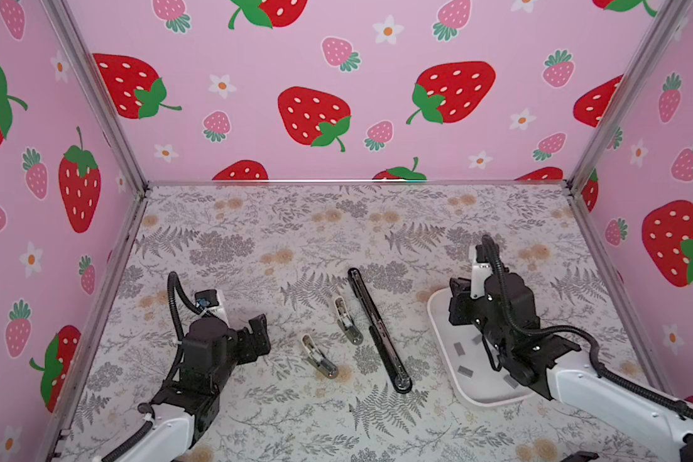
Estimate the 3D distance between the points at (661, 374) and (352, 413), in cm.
65.6
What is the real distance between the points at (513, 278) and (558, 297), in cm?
41.4
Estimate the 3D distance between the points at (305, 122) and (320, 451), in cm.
72.8
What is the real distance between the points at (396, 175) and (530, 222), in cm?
36.7
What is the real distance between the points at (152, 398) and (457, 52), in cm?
88.0
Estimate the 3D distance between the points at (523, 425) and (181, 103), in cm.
99.9
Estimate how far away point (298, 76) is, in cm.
103.7
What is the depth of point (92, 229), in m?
1.04
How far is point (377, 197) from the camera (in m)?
1.21
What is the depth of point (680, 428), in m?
0.46
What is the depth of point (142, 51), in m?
0.98
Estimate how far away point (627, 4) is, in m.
0.91
